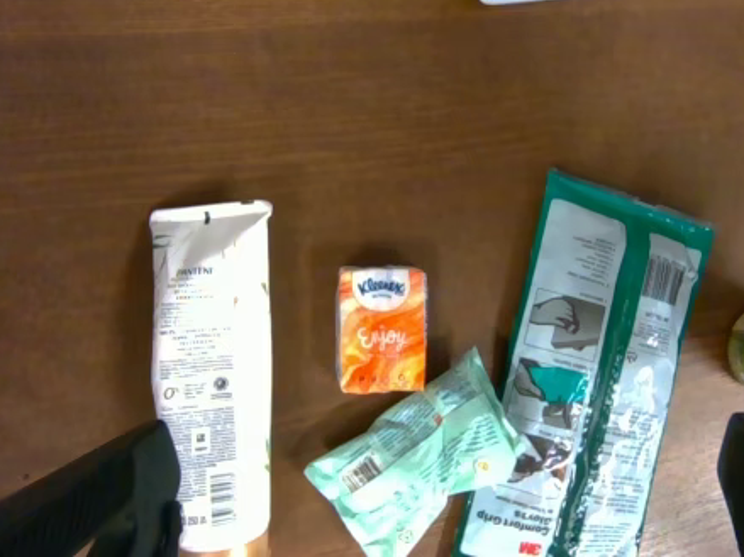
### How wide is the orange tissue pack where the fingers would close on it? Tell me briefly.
For the orange tissue pack, the width is 5.3cm.

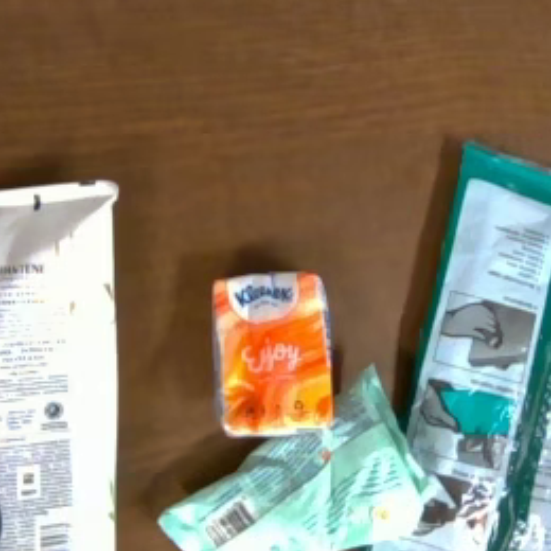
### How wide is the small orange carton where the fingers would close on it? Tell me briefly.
For the small orange carton, the width is 5.4cm.

